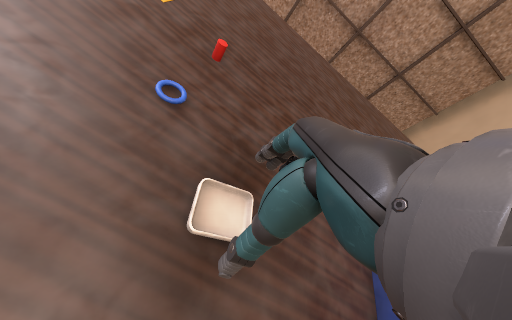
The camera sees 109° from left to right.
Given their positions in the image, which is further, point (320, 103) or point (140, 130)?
point (320, 103)

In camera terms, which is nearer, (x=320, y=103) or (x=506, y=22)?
(x=320, y=103)

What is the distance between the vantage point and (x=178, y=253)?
189 mm

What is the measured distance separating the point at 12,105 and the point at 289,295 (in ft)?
1.16

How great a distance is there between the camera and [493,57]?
51.94 inches

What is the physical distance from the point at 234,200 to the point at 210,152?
0.08 m

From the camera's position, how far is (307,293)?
0.24m

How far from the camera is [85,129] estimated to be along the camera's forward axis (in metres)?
0.20

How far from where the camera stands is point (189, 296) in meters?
0.18

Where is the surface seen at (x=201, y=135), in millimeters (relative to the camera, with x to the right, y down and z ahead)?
(-80, -36, 273)

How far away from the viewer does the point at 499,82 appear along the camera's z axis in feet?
4.87

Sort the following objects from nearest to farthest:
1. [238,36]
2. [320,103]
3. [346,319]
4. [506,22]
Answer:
[346,319], [238,36], [320,103], [506,22]

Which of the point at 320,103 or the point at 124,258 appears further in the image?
the point at 320,103

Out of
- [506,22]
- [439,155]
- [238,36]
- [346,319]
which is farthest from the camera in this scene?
[506,22]

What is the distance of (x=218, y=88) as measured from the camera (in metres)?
0.34

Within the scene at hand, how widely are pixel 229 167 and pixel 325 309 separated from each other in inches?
9.15

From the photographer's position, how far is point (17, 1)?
221 millimetres

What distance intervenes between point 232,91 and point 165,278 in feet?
1.02

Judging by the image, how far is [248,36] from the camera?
514 millimetres

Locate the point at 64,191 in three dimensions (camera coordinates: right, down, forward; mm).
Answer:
(-171, 28, 165)

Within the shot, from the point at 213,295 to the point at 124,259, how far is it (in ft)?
0.30

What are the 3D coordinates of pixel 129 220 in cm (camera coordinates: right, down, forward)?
(-12.3, 5.9, 18.0)

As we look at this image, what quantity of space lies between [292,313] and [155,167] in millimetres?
238
